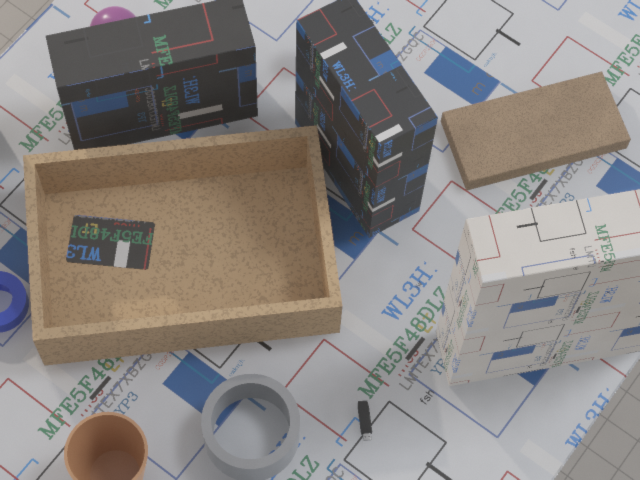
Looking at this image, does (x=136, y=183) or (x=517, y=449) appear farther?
(x=136, y=183)

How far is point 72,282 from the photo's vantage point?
5.063ft

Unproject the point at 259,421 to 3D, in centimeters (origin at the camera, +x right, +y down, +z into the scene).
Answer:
(-6.0, 18.0, 149.2)

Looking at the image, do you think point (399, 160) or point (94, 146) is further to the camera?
point (94, 146)

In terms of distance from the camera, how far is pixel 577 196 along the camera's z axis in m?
1.60

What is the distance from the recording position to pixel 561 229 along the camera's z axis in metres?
1.27

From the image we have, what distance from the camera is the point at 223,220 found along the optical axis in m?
1.57

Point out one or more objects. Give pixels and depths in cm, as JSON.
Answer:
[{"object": "card", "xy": [110, 242], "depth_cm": 156.1}]

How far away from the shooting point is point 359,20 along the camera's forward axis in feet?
4.70

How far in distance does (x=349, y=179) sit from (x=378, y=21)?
0.24 meters

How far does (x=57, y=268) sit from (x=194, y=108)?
8.63 inches

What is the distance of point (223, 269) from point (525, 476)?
371 millimetres

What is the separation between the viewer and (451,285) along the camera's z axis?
4.590ft

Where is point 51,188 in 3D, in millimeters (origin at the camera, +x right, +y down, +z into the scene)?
(-281, -54, 1572)

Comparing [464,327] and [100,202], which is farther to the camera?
[100,202]

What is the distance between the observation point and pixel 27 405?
1493 millimetres

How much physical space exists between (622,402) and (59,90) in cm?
111.2

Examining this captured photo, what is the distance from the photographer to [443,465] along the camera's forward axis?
4.849 feet
